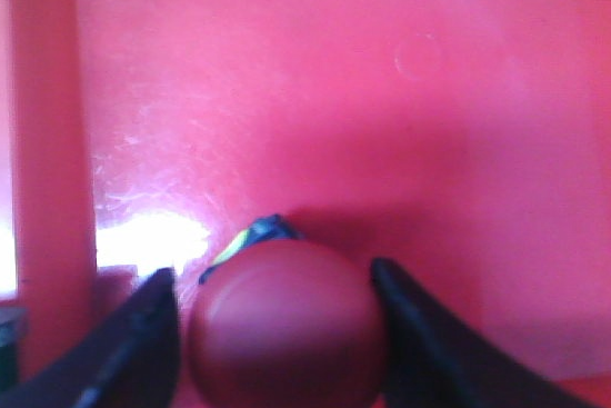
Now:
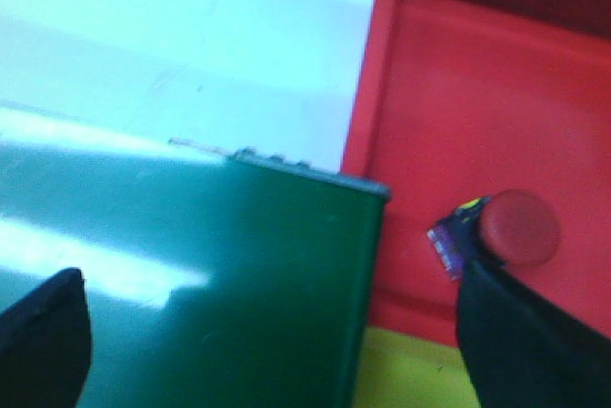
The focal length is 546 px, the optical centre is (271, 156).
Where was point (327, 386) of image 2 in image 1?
out of view
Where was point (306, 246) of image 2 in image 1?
out of view
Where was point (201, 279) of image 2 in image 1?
out of view
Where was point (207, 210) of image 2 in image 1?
out of view
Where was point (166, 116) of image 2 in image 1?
out of view
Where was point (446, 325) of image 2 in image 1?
out of view
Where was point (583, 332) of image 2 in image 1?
on the gripper
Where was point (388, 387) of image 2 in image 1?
out of view
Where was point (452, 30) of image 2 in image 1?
out of view
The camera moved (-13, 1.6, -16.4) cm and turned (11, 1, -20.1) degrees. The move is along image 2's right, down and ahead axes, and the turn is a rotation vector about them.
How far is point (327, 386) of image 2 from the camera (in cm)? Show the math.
Match in image 1: out of view, so can't triangulate
Depth by eye ≈ 24.3 cm
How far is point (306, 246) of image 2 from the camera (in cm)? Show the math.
Match in image 1: out of view, so can't triangulate
Depth by eye ≈ 25.7 cm
